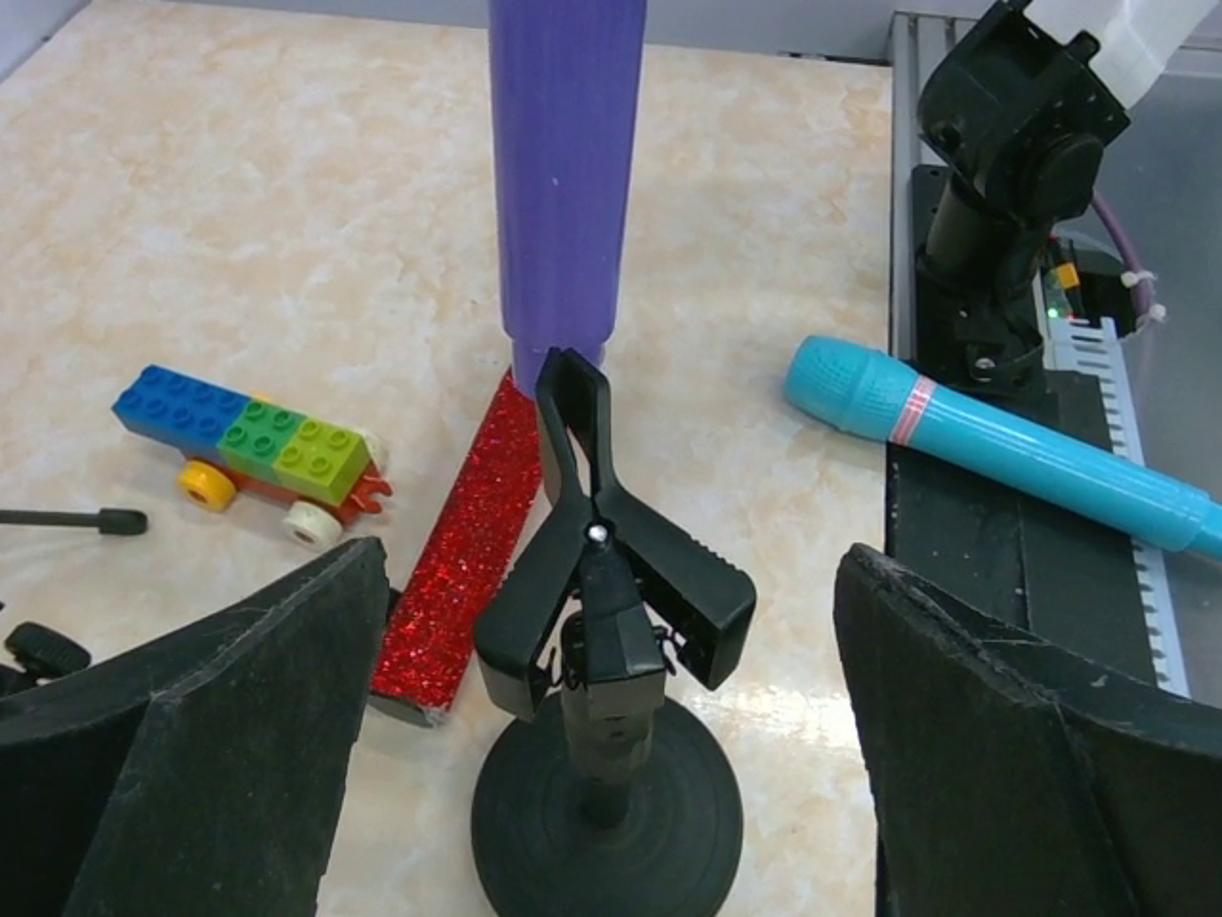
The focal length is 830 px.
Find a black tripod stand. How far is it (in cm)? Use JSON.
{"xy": [608, 822], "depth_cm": 32.1}
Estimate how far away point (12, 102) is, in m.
0.647
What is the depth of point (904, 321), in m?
0.493
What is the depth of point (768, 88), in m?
0.639
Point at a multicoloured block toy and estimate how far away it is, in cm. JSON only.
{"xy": [264, 449], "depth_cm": 38.7}
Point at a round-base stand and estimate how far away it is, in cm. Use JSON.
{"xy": [646, 868], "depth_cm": 31.9}
